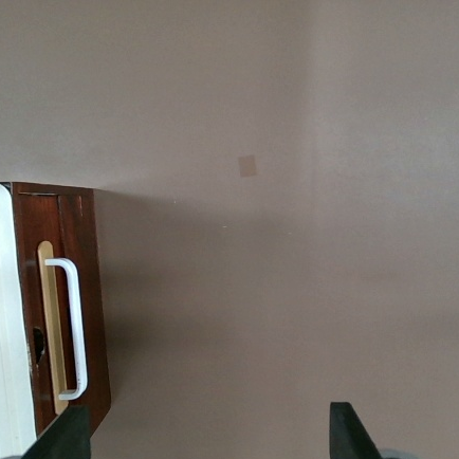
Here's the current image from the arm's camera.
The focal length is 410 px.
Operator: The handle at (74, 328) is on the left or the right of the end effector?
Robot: Left
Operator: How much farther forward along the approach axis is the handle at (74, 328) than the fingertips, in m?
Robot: About 0.310 m
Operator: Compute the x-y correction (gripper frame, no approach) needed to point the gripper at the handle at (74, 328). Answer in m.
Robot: 0.177 m to the left / 0.080 m down
